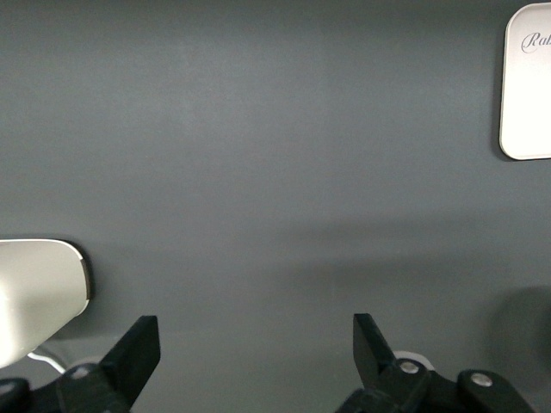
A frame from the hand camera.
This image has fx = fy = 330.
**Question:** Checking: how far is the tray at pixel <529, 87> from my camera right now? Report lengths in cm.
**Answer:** Approximately 50.0 centimeters

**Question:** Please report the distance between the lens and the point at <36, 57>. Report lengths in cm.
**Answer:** Approximately 49.0 centimeters

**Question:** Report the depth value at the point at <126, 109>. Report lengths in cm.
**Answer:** Approximately 50.5 centimeters

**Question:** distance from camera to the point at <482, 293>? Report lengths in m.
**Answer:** Approximately 0.560 meters

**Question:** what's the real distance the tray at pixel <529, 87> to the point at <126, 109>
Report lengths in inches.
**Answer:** Approximately 24.1 inches

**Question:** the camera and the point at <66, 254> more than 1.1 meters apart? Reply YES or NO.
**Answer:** NO

